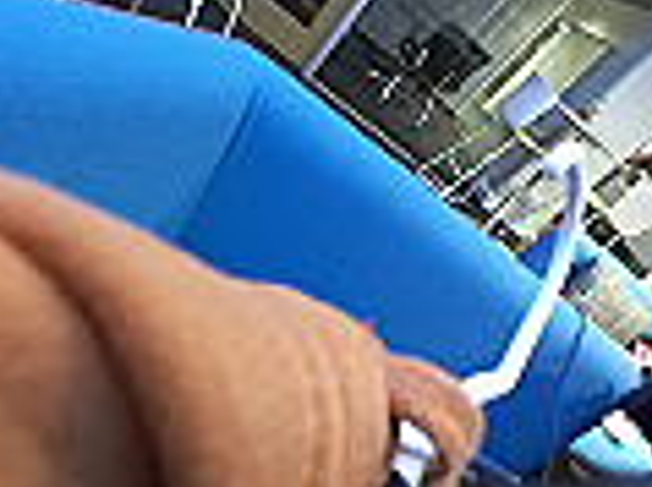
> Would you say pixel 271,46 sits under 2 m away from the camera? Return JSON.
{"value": false}
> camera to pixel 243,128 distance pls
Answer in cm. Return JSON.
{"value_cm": 73.3}
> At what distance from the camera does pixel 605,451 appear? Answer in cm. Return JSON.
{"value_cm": 148.7}
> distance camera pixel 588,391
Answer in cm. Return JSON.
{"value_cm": 93.6}
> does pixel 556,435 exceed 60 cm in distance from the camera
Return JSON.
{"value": true}
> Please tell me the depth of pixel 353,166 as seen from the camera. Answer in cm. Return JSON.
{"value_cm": 76.9}
